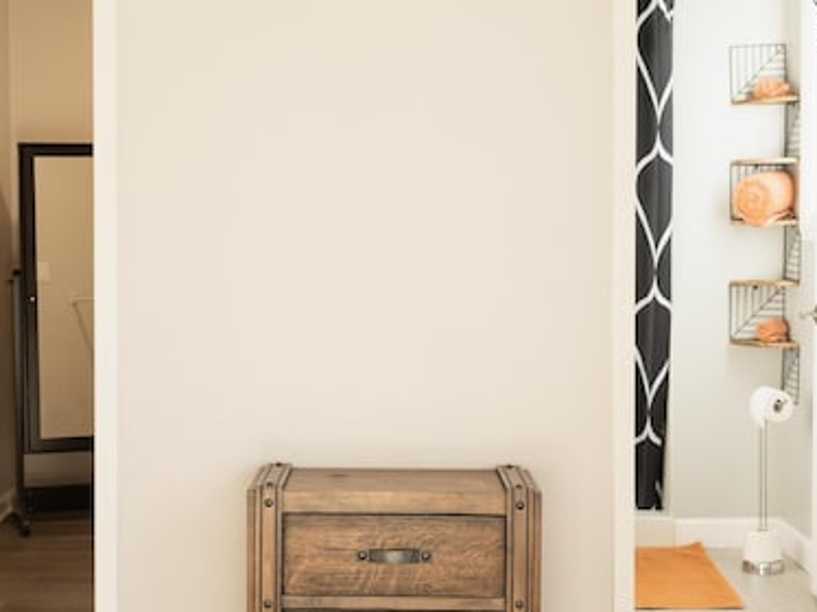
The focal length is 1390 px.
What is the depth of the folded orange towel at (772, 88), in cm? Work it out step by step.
Edge pixels: (750, 92), (792, 86)
Actual size ≈ 15.6 cm
Size in the image = sqrt((792 - 750)^2 + (92 - 86)^2) = 42 px
Depth = focal length * actual size / size in the image = 1390 * 15.6 / 42 = 516.3 cm
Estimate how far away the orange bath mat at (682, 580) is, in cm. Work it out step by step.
Edge pixels: (634, 602), (743, 602)
Actual size ≈ 38.3 cm
Size in the image = 743 - 634 = 109 px
Depth = focal length * actual size / size in the image = 1390 * 38.3 / 109 = 488.4 cm
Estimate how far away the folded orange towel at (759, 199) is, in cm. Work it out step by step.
Edge pixels: (731, 198), (795, 198)
Actual size ≈ 23.8 cm
Size in the image = 795 - 731 = 64 px
Depth = focal length * actual size / size in the image = 1390 * 23.8 / 64 = 516.9 cm
